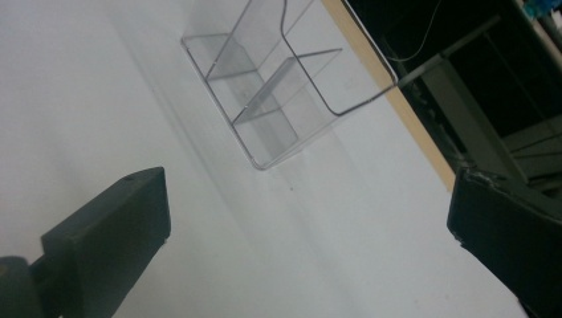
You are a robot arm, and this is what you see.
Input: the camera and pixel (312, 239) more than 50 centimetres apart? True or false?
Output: false
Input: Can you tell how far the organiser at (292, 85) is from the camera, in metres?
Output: 0.166 metres
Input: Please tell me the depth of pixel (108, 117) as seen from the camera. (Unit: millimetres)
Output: 176 millimetres
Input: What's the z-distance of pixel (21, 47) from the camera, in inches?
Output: 6.5 inches
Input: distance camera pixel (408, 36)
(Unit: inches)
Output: 57.8 inches
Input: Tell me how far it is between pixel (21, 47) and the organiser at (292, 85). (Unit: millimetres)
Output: 157 millimetres
